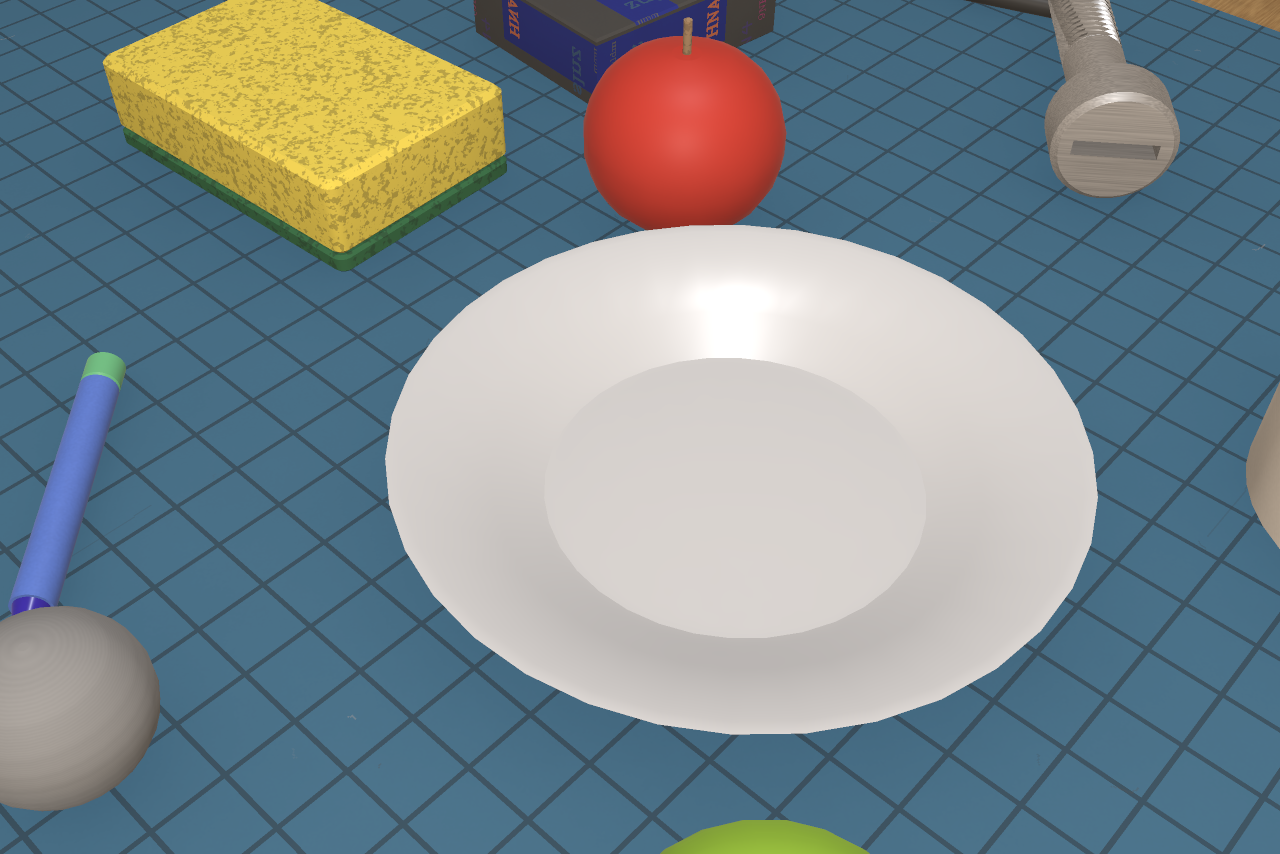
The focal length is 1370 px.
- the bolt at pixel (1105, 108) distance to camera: 16 inches.
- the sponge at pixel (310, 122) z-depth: 16 inches.
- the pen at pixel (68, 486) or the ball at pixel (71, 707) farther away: The pen.
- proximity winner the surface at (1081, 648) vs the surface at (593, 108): The surface at (1081, 648).
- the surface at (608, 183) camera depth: 16 inches.
